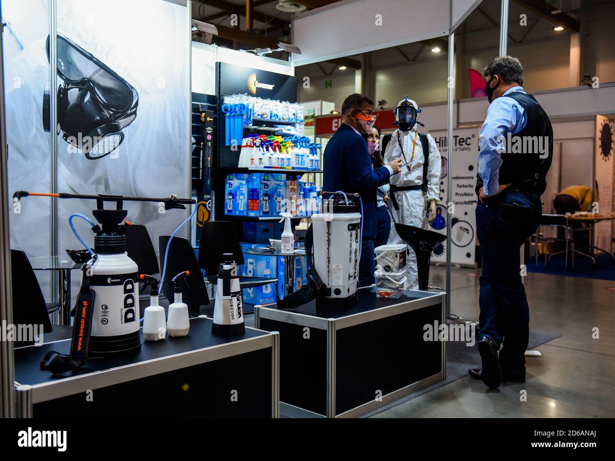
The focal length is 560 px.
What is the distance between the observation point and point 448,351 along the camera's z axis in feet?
12.9

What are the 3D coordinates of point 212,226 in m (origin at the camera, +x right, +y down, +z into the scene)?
(-0.72, -0.03, 4.25)

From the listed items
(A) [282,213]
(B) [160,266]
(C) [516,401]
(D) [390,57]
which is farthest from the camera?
(D) [390,57]

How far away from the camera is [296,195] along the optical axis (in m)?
5.62

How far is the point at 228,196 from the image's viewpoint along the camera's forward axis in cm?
548

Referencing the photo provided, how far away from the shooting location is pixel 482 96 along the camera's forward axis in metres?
10.4

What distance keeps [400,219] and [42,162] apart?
2.90 metres

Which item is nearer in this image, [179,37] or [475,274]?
[179,37]

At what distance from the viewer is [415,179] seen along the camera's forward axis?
4.83m

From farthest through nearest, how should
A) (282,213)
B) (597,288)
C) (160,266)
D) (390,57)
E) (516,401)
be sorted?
(390,57) → (597,288) → (282,213) → (160,266) → (516,401)

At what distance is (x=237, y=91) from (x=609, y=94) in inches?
261

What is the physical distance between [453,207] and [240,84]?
440 cm

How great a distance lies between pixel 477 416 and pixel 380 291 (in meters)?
0.79

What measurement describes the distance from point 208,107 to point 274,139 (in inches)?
28.4

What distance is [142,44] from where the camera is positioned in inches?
181

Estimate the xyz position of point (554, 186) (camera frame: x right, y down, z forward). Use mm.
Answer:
(4883, -878, 11075)

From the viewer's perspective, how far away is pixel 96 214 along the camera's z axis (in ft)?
5.43

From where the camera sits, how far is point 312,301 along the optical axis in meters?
2.85

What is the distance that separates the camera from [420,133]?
4.91 meters

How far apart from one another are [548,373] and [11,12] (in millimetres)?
4299

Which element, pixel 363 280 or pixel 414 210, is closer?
pixel 363 280

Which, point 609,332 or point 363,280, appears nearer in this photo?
point 363,280

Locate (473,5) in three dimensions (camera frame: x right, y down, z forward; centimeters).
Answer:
(122, -166, 412)
